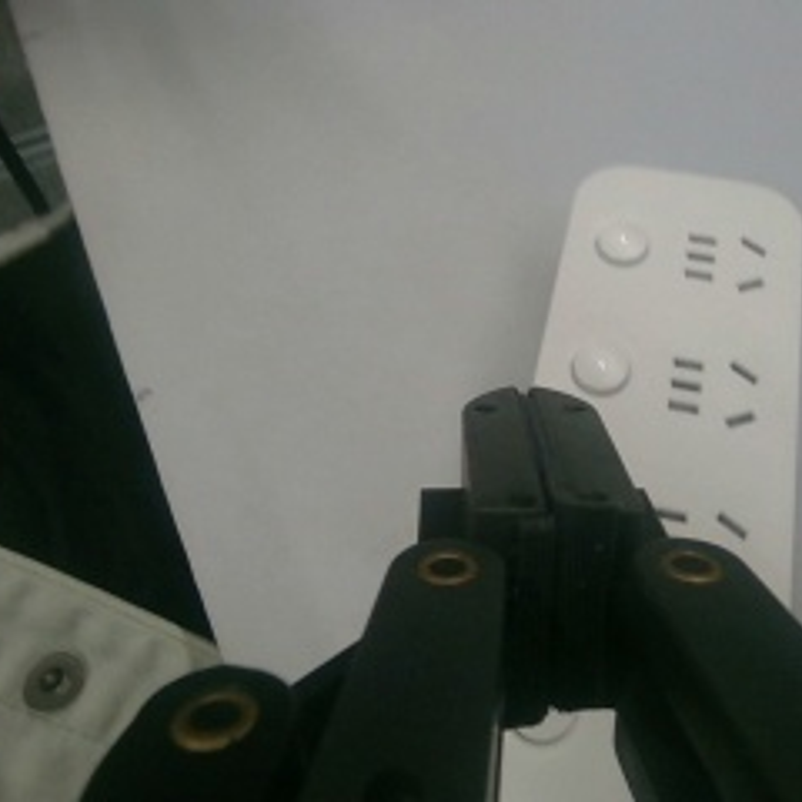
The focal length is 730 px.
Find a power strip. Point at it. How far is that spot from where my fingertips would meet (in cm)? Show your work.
Where the fingertips would meet: at (500, 443), depth ≈ 11.2 cm
Power strip: at (676, 292), depth ≈ 20.0 cm
Forward = object depth - fingertip depth = 20.0 - 11.2 = 8.8 cm
Right of the fingertips ≈ 5.6 cm
Down from the fingertips ≈ -3.6 cm
Distance = sqrt(forward^2 + right^2 + down^2) = sqrt(8.8^2 + 5.6^2 + (-3.6)^2) = 11.0 cm
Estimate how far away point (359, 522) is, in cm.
20.7
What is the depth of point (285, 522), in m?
0.208
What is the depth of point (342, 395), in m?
0.226
